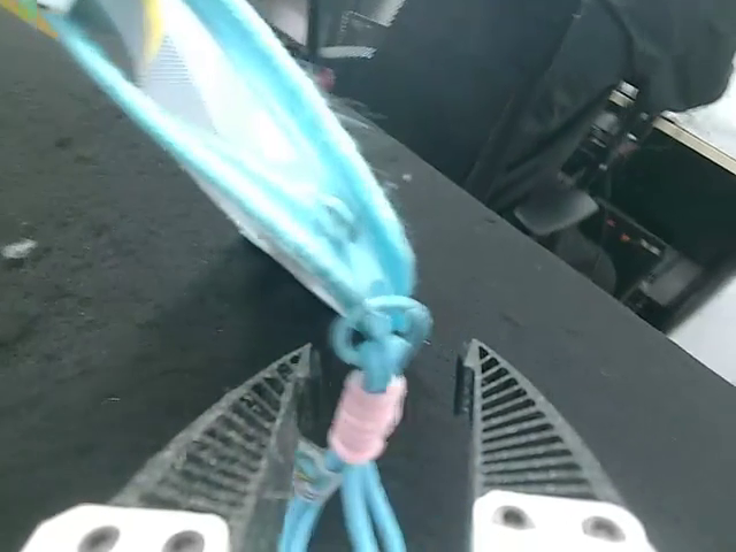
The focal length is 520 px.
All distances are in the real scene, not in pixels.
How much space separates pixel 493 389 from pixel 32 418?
17.6 cm

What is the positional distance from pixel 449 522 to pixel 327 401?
0.246ft

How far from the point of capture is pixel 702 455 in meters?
0.322

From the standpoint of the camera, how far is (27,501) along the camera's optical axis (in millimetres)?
176

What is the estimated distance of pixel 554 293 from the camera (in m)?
0.392

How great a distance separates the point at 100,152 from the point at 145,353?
0.150 meters

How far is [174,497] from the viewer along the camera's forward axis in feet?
0.271

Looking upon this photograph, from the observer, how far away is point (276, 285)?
29.0cm

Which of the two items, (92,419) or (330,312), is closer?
(92,419)

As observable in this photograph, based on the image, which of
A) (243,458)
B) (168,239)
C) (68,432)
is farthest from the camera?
(168,239)

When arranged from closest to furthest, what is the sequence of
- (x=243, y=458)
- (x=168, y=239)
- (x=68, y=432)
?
(x=243, y=458), (x=68, y=432), (x=168, y=239)

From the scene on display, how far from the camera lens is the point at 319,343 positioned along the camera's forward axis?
272 mm

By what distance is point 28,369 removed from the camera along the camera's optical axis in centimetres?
20.7

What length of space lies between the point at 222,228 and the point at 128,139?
3.65 inches

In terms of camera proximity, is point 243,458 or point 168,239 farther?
point 168,239

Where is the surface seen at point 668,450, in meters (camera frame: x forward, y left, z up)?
(0.314, -0.185, -0.107)

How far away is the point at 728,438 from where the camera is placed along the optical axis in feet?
1.122

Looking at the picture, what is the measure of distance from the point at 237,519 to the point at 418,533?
0.164 metres

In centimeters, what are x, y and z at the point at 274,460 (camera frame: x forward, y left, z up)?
(9.8, 1.6, -3.5)

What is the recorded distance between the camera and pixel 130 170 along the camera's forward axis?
0.313 meters

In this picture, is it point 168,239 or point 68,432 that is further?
point 168,239

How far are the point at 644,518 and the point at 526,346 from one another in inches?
4.35

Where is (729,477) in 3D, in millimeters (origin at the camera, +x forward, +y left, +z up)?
(316, -225, -125)
